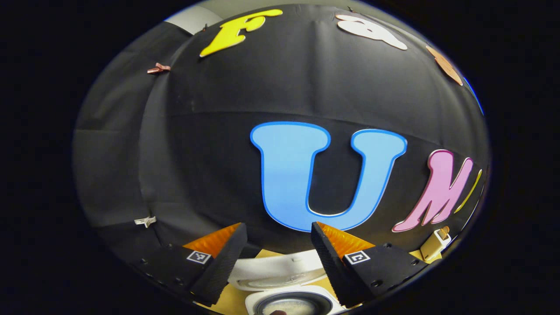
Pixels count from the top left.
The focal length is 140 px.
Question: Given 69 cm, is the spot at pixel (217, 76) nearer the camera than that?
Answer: Yep

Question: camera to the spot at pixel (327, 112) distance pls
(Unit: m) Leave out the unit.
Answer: 0.258

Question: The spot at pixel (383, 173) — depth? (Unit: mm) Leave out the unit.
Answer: 253

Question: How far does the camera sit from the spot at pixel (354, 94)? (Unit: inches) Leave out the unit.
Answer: 9.2

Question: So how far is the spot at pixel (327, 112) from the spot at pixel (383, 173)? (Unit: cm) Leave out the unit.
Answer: 19.7

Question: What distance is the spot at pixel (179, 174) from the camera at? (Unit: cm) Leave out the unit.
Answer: 41.2

